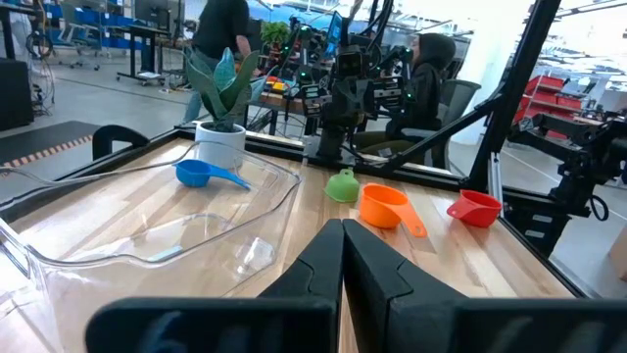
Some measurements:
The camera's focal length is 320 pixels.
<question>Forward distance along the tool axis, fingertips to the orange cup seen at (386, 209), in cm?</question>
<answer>Estimated 37.0 cm.</answer>
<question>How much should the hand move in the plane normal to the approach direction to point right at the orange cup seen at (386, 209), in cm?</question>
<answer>It's 10.3 cm to the right and 16.5 cm down in the gripper's frame.</answer>
